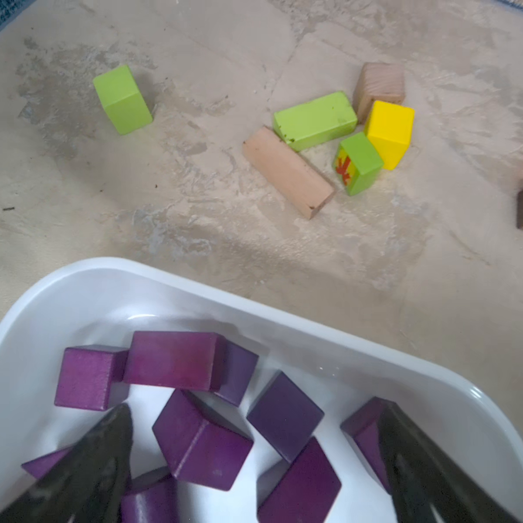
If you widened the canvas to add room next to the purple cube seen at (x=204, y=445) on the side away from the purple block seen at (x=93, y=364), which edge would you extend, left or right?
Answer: Right.
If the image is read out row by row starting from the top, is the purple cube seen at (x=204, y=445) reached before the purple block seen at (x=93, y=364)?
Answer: No.
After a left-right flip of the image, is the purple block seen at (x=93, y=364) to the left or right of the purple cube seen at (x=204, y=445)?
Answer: Right.
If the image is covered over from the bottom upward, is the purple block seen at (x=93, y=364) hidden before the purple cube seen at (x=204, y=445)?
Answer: No.
